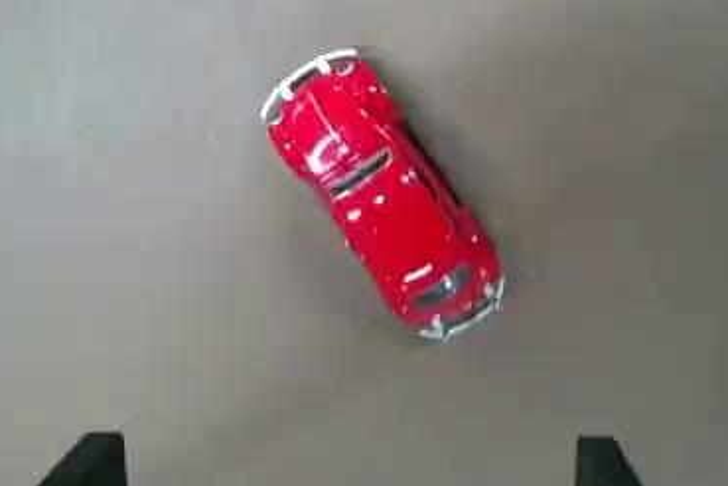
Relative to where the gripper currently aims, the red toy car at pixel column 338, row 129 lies 1.4 centimeters left and 6.0 centimeters up.
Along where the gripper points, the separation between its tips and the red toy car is 12.2 centimeters.
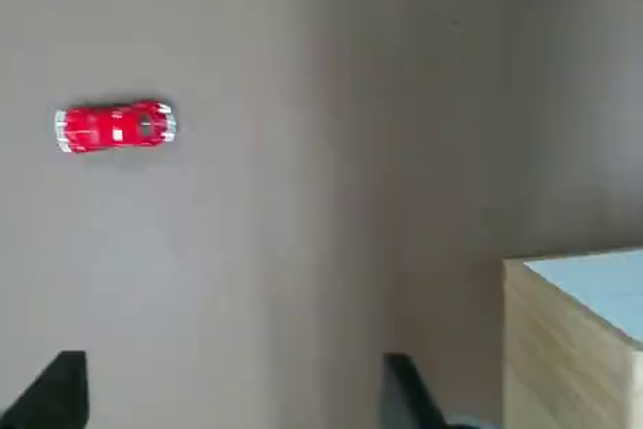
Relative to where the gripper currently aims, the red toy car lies 11.8 centimeters left and 7.2 centimeters up.
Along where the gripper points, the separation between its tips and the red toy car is 37.7 centimeters.
